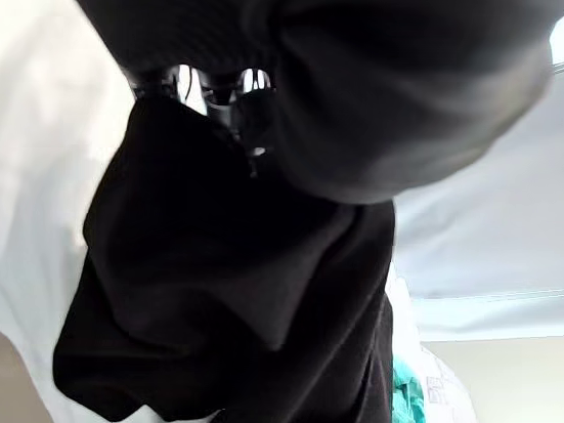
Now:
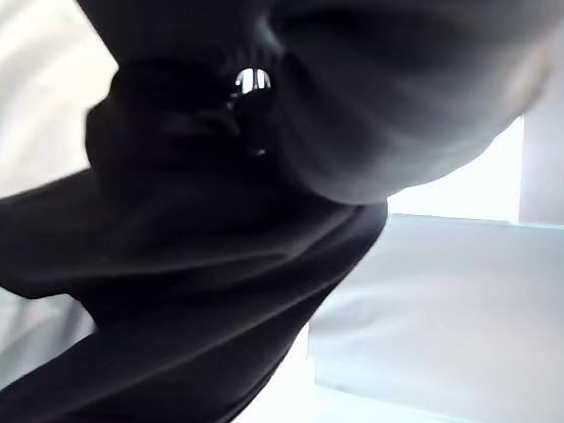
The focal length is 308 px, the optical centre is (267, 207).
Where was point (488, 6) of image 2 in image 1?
on the gripper
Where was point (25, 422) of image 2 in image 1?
out of view
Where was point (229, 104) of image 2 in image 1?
moved
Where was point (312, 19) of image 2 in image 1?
on the gripper
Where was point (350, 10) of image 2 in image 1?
on the gripper
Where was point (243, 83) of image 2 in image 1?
moved
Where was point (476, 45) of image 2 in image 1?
on the gripper
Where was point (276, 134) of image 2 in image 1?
on the gripper
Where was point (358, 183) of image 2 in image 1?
moved
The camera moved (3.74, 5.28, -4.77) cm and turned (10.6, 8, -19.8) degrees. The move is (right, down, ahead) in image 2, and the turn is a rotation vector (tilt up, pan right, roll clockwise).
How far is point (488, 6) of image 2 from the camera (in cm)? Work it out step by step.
Same point in image 1: it moves with the camera, so can't triangulate
Depth ≈ 3.6 cm
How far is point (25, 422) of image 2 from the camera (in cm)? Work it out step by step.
Same point in image 1: out of view, so can't triangulate
Depth ≈ 11.9 cm
